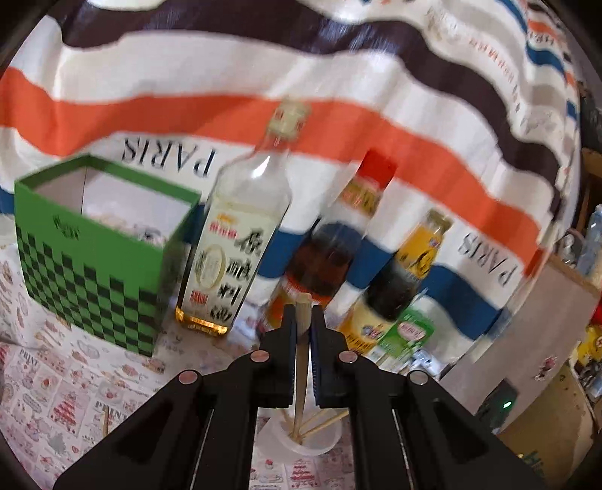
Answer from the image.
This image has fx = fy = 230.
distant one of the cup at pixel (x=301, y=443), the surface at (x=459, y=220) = The surface at (x=459, y=220).
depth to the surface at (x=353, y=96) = 175 millimeters.
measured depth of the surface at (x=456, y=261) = 314 millimeters.
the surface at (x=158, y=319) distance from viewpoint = 169 millimeters.
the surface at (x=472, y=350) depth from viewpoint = 324 millimeters.
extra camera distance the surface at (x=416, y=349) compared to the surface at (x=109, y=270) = 186 millimeters.
